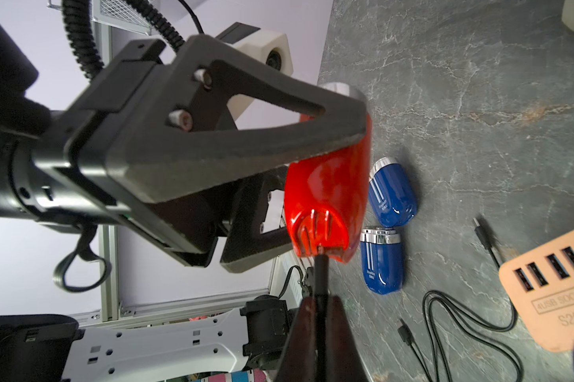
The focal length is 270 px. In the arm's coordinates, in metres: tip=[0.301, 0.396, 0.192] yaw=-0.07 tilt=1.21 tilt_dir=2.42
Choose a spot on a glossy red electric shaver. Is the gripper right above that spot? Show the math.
Glossy red electric shaver: pixel (325, 187)
Going straight down, the gripper lands at: (549, 271)
Offset right in the picture ≈ 0.004 m
Offset up in the picture ≈ 0.042 m
Picture right, in the arm's axes = (cos(yaw), sin(yaw)) = (cos(-0.07), sin(-0.07)) = (0.998, -0.070)
Picture up, in the arm's axes = (-sin(yaw), cos(yaw)) = (0.070, 0.998)
Move = offset right * picture right + offset up * picture up = 0.004 * (0.998, -0.070) + 0.042 * (0.070, 0.998) = (0.007, 0.042) m
Target = tip + move = (0.301, 0.396) + (0.007, 0.042) = (0.308, 0.438) m
Distance to move = sqrt(0.007^2 + 0.042^2) = 0.043 m
Lined up (within 0.02 m)? 0.043 >= 0.02, so no
